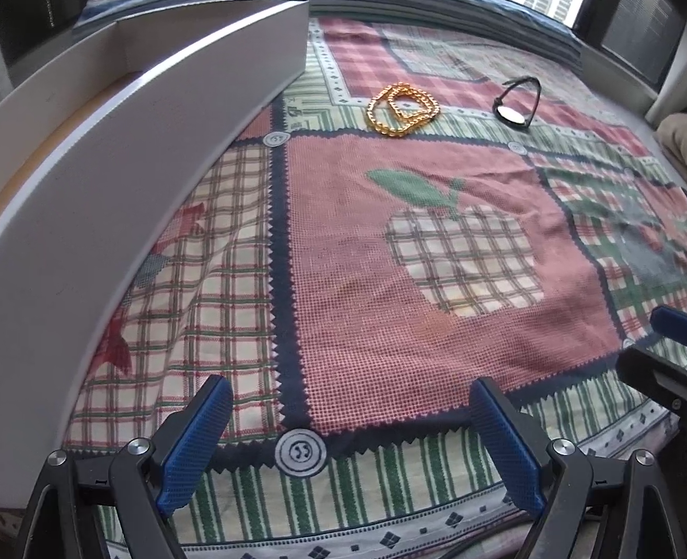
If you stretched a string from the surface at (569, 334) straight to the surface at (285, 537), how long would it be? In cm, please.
20.7 cm
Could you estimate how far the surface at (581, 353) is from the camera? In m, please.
0.169 m
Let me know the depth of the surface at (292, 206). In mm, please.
210 mm
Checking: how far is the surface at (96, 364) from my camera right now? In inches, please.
5.5 in
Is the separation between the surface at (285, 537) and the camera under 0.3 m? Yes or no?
yes
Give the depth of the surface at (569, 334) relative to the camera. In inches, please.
6.9 in
